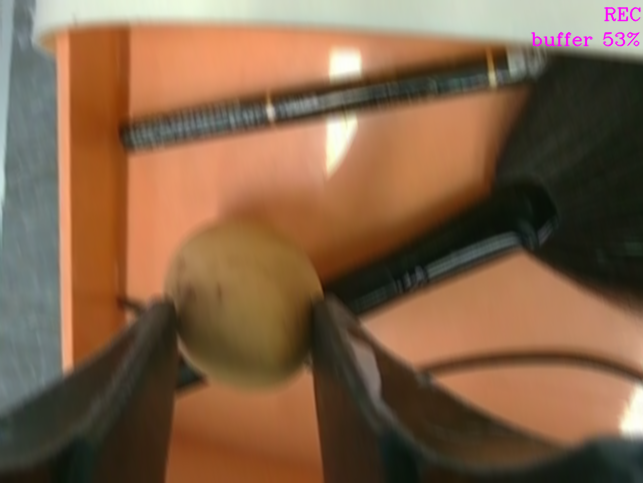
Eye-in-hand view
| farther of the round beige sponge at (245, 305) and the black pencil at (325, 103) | the black pencil |
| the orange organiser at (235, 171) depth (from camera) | 18.8 centimetres |
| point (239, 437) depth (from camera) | 21.0 centimetres |
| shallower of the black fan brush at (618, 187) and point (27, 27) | the black fan brush at (618, 187) |
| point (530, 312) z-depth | 18.0 centimetres |
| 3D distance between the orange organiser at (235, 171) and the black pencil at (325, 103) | 3.6 centimetres |
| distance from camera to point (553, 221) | 16.6 centimetres |
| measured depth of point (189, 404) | 21.3 centimetres |
